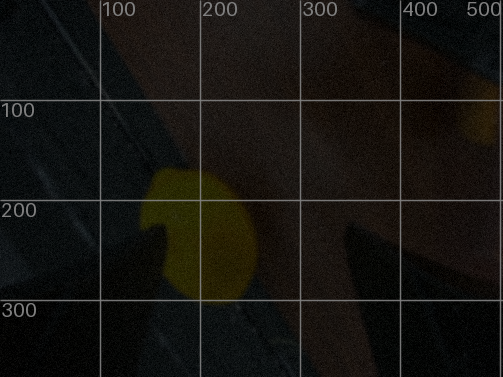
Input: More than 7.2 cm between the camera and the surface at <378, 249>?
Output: Yes.
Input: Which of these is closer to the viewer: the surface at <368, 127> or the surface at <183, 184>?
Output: The surface at <183, 184>.
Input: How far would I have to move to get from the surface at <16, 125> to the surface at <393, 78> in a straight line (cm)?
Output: Around 26.0 cm.
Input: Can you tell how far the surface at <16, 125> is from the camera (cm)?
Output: Around 20.5 cm.
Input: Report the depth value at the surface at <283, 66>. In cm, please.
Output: Around 21.1 cm.
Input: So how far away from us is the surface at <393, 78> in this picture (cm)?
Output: Around 21.6 cm.
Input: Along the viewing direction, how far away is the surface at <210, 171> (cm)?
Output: Around 21.9 cm.
